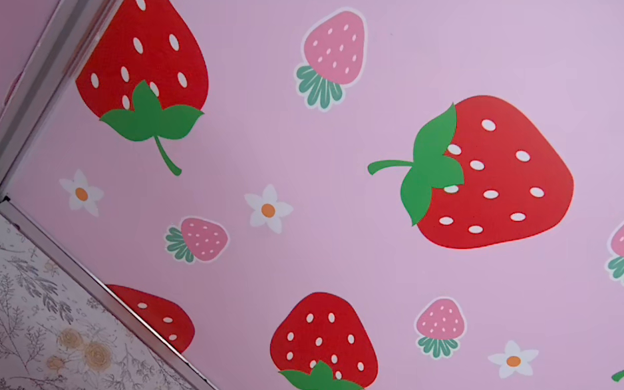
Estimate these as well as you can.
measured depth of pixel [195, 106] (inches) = 21.4
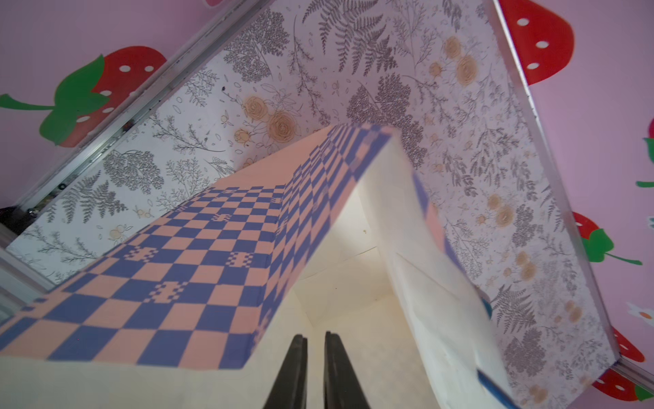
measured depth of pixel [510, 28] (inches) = 13.9
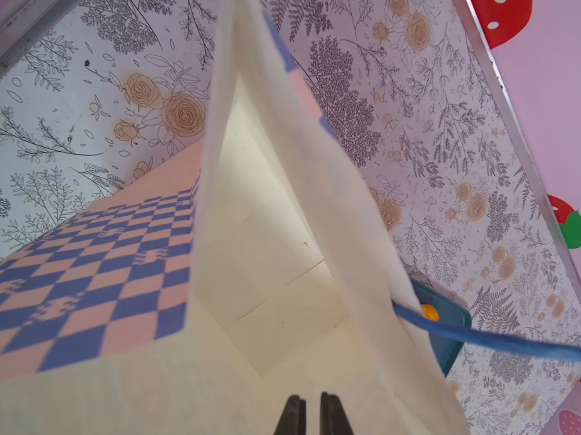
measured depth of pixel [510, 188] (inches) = 18.0
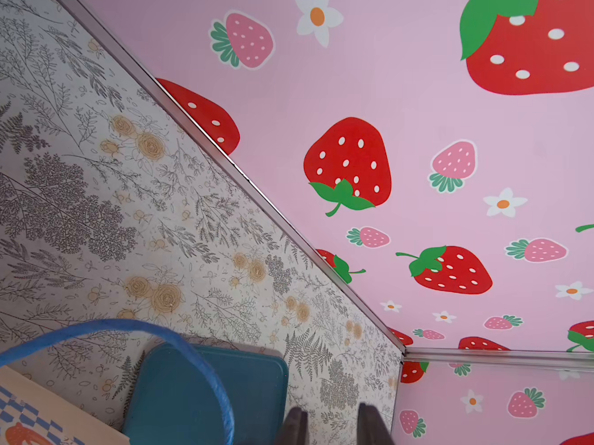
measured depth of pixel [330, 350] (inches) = 25.9
